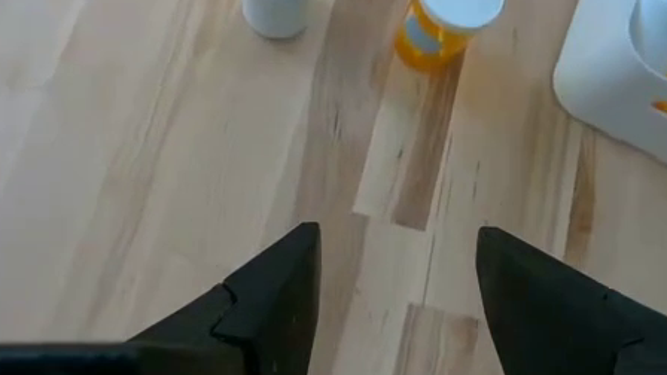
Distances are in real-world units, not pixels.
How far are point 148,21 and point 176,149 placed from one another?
7.9 cm

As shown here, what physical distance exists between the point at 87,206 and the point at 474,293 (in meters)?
0.218

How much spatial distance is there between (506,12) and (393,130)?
0.382 feet

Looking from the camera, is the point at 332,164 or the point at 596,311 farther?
the point at 332,164

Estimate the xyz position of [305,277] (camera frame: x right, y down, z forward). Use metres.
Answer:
(-0.005, 0.017, 0.092)

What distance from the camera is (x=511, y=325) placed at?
3.35 inches

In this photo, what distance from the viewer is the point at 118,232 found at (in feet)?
0.857

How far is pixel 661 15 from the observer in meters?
0.227

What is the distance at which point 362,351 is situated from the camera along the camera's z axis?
0.868 ft

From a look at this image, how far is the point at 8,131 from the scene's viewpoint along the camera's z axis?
0.864 feet

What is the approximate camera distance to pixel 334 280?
26.9 cm

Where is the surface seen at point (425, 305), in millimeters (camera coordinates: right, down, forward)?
(52, 67, 272)

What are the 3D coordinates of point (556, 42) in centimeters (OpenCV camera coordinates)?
(15.0, -9.8, 31.1)

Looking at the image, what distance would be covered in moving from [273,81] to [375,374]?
0.175 meters

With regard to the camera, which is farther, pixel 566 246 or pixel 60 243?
pixel 566 246

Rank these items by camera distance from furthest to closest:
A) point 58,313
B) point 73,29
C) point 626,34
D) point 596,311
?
point 73,29 > point 58,313 > point 626,34 > point 596,311

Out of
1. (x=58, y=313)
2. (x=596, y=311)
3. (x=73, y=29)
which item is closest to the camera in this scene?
(x=596, y=311)

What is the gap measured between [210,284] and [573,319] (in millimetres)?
223

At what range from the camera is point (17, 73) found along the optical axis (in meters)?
0.269

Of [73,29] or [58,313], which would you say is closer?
[58,313]

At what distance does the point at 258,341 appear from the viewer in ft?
0.221

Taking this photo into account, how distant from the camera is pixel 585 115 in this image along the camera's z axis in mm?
294

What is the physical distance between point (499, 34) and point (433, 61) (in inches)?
2.43
